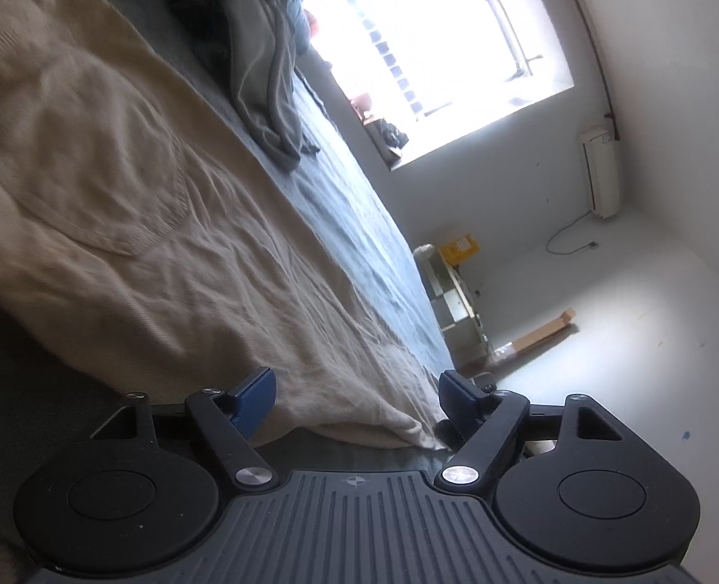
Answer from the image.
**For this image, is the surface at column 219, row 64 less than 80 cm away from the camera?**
yes

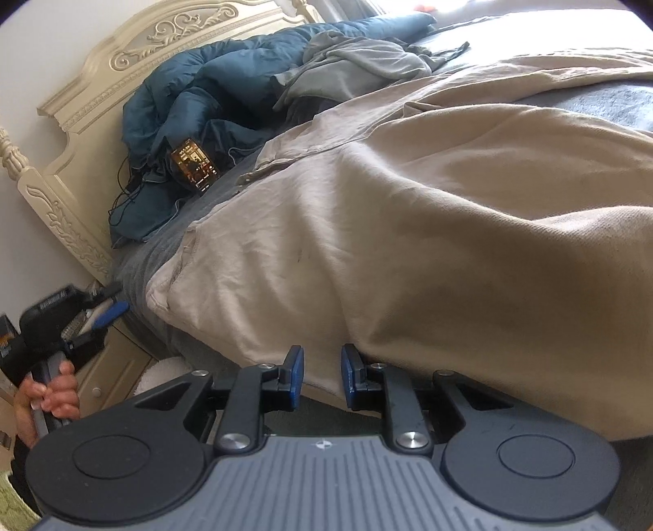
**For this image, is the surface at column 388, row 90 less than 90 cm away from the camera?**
yes

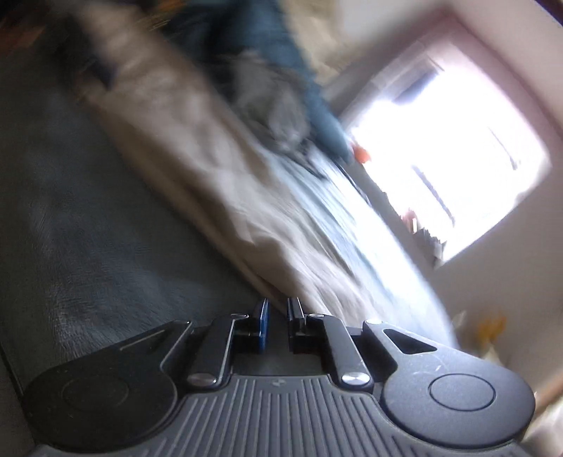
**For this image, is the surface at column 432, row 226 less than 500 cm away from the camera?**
yes

